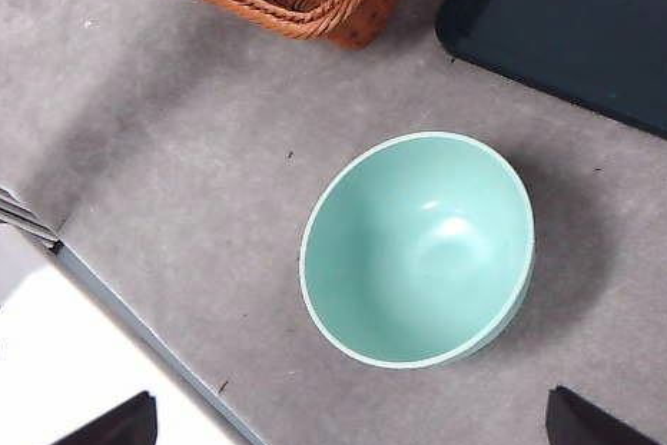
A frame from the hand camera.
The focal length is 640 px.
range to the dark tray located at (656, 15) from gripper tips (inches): 12.4
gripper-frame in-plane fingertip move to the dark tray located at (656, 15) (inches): right by 6.3 and up by 2.6
